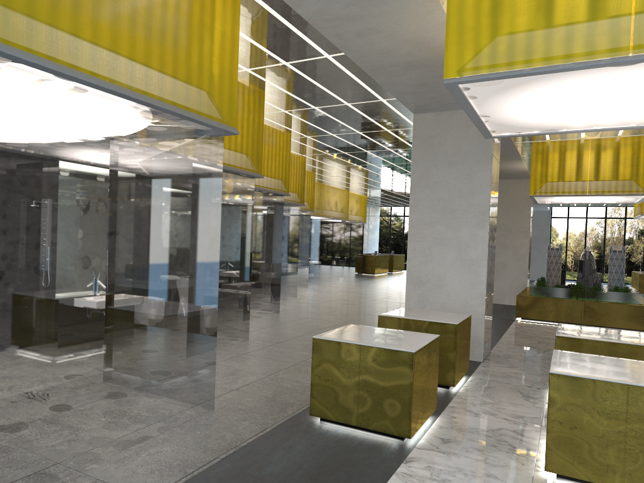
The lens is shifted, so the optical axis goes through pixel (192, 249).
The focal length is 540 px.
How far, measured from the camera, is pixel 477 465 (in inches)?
234

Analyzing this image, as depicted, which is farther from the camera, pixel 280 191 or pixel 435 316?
pixel 280 191

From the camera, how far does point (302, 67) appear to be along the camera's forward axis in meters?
10.8

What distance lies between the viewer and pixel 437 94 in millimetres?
10466

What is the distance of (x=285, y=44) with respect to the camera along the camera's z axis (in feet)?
31.5

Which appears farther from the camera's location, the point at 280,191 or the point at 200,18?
the point at 280,191

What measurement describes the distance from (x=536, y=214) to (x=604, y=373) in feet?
139

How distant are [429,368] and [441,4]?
4.63 metres

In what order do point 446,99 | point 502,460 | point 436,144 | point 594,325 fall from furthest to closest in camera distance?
point 594,325 → point 436,144 → point 446,99 → point 502,460

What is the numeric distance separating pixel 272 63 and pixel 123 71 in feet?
19.3

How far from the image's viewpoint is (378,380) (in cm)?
662

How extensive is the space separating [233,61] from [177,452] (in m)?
5.07

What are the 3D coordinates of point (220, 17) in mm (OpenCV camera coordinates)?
(388, -3028, 7012)

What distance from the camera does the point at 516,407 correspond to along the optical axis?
8.16 metres

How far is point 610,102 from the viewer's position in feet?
20.3

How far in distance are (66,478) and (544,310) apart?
58.2ft

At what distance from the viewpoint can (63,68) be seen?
4880mm

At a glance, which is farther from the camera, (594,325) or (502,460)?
(594,325)

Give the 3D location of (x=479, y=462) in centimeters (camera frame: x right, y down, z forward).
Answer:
(323, 239, 604)

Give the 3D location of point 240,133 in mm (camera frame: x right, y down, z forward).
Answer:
(1086, -2550, 11796)

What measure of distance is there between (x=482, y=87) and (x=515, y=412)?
494 centimetres

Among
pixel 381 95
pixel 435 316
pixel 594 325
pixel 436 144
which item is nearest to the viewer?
pixel 435 316

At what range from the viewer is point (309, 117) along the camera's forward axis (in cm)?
1514
